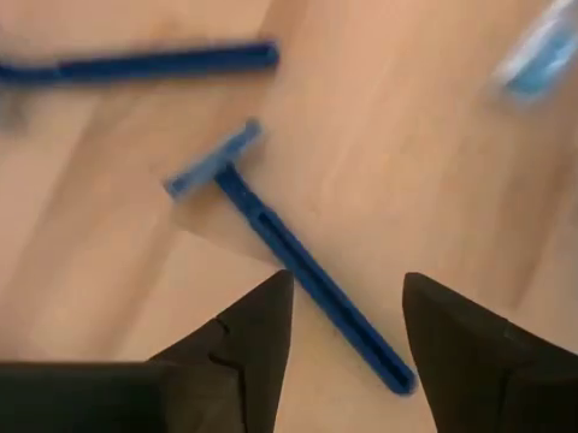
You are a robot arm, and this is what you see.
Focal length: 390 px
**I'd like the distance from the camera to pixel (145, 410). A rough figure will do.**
4 centimeters.

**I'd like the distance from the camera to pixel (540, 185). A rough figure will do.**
15 centimeters.

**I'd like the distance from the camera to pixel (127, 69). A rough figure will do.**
16 centimeters.

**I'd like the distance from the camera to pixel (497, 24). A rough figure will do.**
16 centimeters.

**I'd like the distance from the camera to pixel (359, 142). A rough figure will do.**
15 centimeters.

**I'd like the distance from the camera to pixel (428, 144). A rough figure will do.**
15 centimeters.

